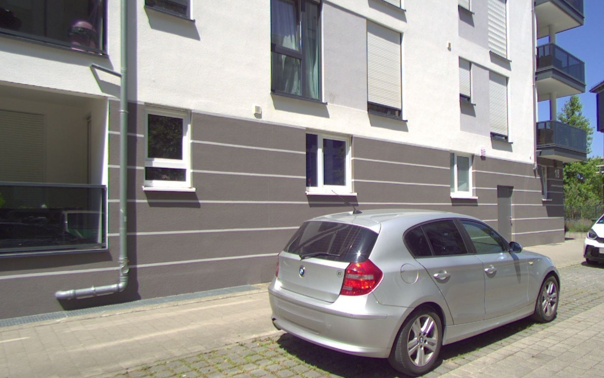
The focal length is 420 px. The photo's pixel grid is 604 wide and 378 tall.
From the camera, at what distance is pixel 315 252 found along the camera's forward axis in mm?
4526

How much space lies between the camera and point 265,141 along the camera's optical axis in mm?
8282

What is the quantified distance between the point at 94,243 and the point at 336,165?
533cm

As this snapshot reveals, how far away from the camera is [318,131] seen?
363 inches

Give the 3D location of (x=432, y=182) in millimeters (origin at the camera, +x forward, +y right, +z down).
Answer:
(11464, 3618, -169)

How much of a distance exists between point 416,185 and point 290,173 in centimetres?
409

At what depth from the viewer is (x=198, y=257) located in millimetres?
7336

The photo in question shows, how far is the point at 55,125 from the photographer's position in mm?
7981

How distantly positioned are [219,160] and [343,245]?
3.86 m

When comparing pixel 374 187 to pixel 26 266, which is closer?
pixel 26 266

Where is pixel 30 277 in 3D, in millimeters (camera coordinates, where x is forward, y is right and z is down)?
(5918, -3671, 1162)

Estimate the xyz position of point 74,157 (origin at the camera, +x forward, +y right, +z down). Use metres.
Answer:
(8.13, -4.23, -0.56)

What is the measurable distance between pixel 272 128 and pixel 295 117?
2.12ft

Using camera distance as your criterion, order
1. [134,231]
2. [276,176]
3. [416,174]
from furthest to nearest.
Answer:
[416,174] > [276,176] > [134,231]

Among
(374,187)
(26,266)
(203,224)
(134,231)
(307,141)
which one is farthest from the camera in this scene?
(374,187)

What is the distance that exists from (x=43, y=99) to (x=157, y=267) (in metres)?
3.58

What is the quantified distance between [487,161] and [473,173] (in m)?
0.74

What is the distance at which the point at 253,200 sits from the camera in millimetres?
8069

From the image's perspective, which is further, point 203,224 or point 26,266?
point 203,224

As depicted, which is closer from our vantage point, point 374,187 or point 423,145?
point 374,187

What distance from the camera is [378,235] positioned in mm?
3724

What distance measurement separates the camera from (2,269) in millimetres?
5742

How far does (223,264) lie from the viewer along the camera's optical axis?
763 centimetres
